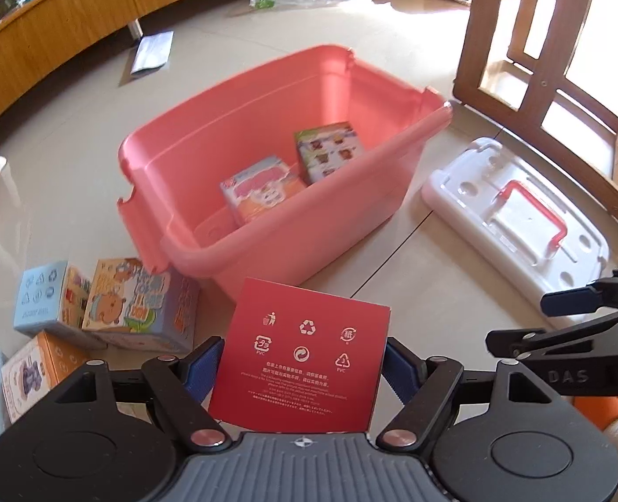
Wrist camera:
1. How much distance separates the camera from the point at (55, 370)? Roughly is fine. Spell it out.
twenty-three centimetres
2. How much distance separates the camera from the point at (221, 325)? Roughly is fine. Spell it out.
thirty-three centimetres
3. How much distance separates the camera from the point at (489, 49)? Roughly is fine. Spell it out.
thirty-nine centimetres
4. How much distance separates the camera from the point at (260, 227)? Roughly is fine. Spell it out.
twenty centimetres
